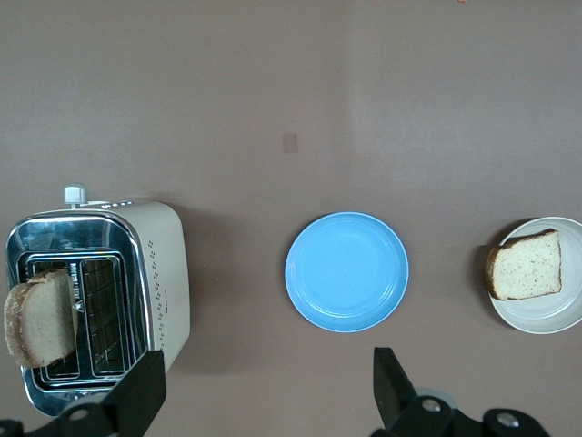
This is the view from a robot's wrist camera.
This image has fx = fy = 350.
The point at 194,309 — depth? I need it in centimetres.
58.7
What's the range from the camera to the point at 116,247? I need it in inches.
15.3
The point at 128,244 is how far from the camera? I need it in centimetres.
38.9
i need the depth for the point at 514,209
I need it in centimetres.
57.9
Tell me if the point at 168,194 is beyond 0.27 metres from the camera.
yes
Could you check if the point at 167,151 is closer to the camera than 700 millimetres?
yes
